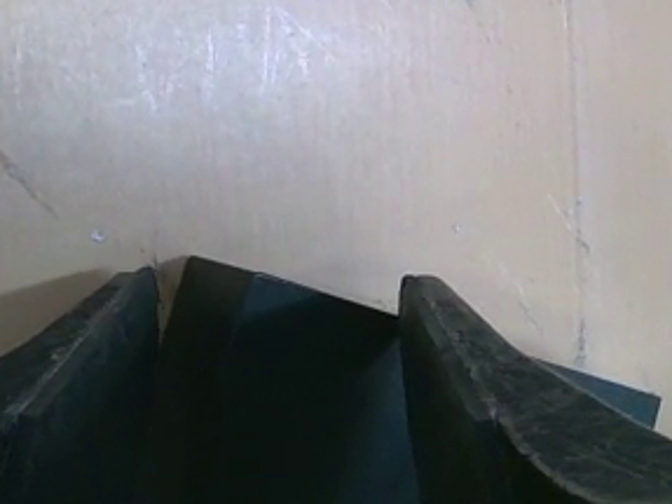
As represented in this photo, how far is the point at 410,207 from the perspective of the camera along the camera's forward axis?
7.15 inches

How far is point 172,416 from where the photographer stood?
0.147 meters

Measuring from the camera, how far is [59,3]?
141 millimetres

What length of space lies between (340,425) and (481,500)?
0.225ft

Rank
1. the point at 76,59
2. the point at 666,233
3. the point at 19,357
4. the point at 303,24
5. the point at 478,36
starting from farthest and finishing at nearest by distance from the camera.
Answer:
the point at 666,233, the point at 478,36, the point at 303,24, the point at 76,59, the point at 19,357

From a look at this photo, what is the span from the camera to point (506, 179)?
0.194 metres

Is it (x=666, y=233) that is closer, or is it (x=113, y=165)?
(x=113, y=165)

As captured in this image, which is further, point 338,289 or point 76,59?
point 338,289

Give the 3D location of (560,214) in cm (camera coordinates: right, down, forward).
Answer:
(4.9, -0.8, 20.3)

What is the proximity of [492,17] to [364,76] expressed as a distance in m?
0.034

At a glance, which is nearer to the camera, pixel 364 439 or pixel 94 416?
pixel 94 416

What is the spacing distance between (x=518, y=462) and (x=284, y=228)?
0.323 ft

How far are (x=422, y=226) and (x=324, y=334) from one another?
4.3 centimetres

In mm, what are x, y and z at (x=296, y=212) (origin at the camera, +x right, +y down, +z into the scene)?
(-7, -7, 168)

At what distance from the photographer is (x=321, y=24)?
16.7cm

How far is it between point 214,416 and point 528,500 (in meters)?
0.081

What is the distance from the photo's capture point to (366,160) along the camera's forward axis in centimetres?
17.5

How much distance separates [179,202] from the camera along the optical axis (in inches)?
6.13

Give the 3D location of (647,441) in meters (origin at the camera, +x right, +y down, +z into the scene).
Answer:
(0.027, 0.016, 0.081)

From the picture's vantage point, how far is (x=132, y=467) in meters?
0.133

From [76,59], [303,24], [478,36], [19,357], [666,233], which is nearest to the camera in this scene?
[19,357]

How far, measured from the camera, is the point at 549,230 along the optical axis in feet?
0.663

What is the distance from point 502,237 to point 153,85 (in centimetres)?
8.3
